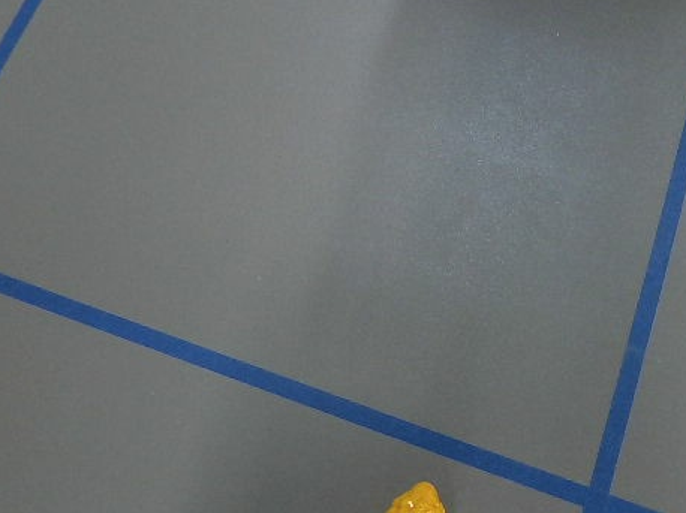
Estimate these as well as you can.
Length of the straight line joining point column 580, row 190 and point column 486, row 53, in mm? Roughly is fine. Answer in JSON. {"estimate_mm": 99}
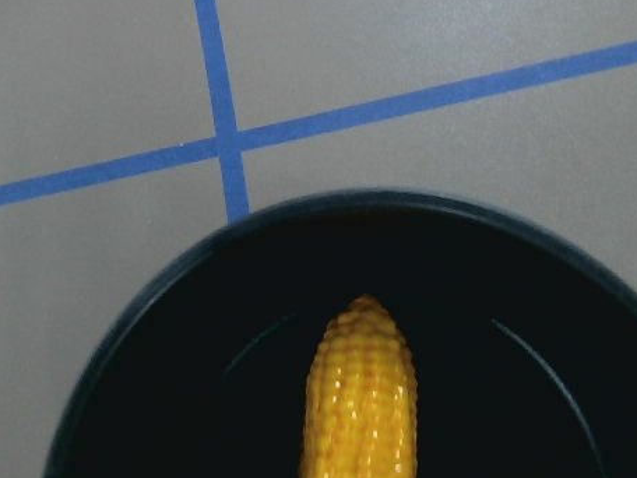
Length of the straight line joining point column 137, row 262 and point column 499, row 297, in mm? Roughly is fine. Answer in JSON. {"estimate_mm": 147}
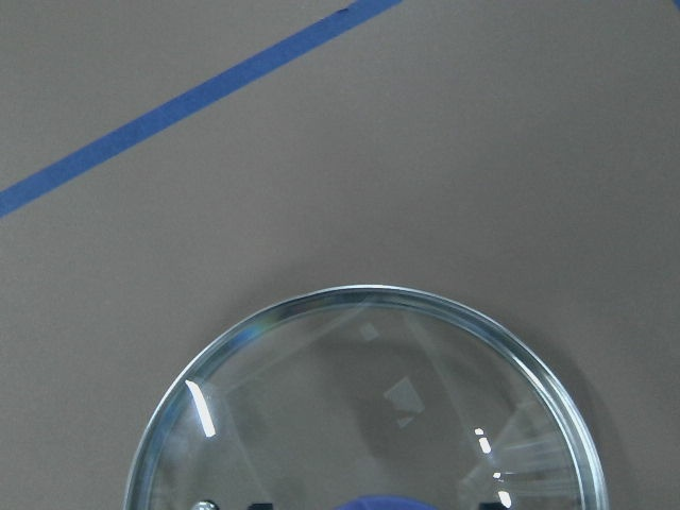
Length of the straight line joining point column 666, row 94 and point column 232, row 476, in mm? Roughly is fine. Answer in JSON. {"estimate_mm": 246}
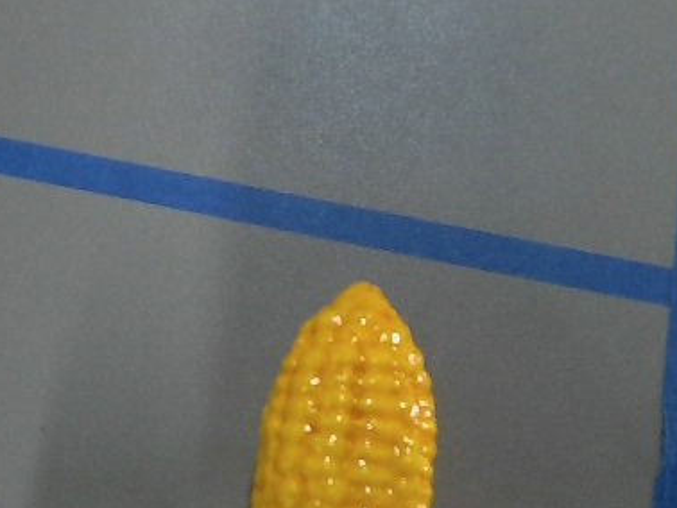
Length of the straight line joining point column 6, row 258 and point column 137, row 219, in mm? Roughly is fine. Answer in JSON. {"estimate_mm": 34}
